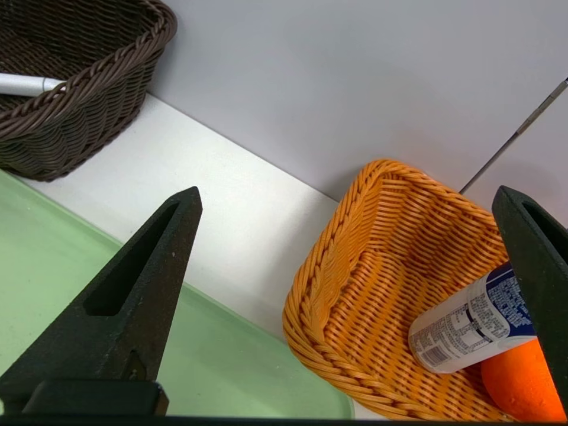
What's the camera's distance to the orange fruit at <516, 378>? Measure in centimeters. 26.3 centimeters
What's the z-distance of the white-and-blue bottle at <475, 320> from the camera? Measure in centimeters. 24.2 centimeters
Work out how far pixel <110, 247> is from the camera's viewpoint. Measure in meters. 0.313 meters
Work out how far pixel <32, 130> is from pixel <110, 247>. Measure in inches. 4.0 inches
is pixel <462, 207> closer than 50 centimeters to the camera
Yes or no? yes
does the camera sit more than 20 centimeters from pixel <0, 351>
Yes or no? yes
